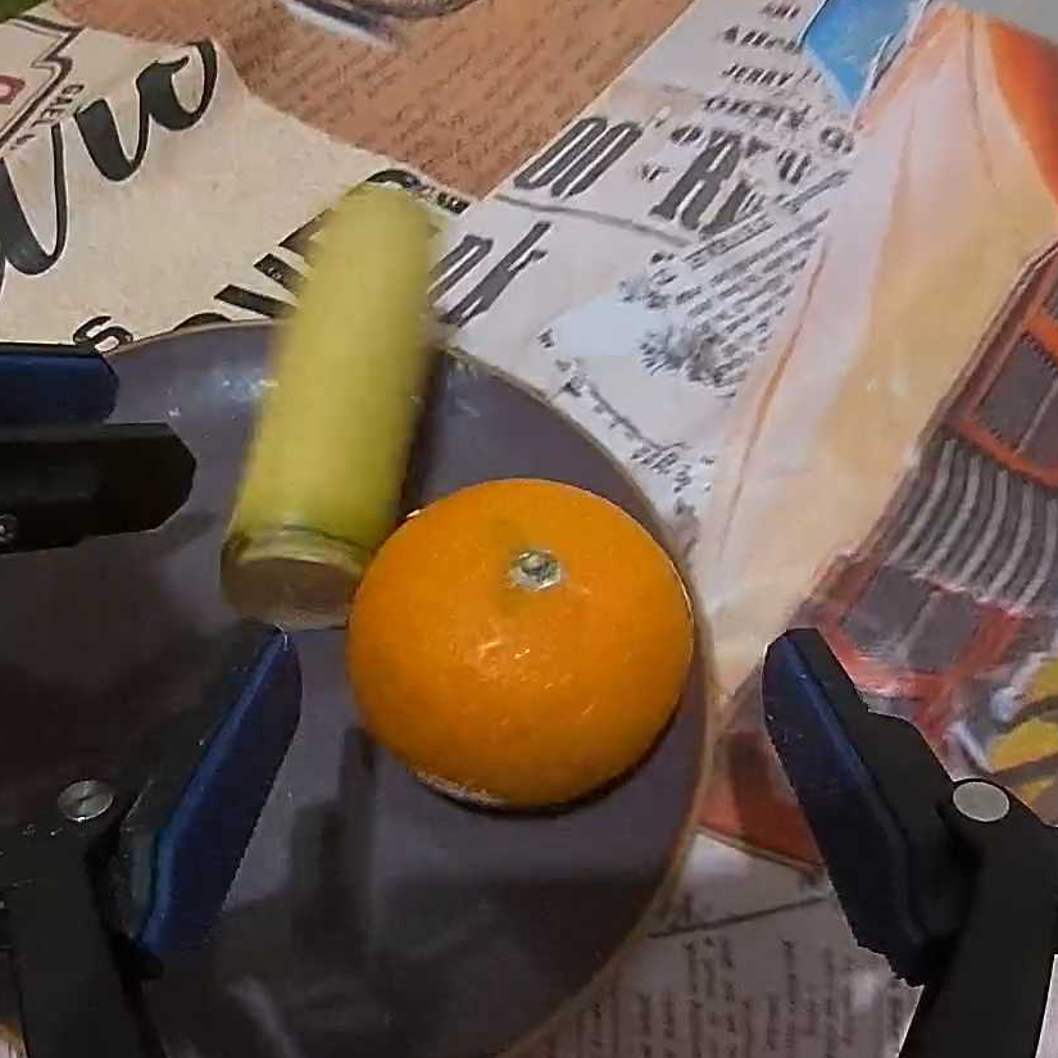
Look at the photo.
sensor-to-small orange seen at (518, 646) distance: 0.127 m
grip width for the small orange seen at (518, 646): 0.061 m
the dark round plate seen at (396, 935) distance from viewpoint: 0.127 m
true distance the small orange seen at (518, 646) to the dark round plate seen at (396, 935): 0.063 m
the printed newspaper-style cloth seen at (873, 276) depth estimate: 0.237 m
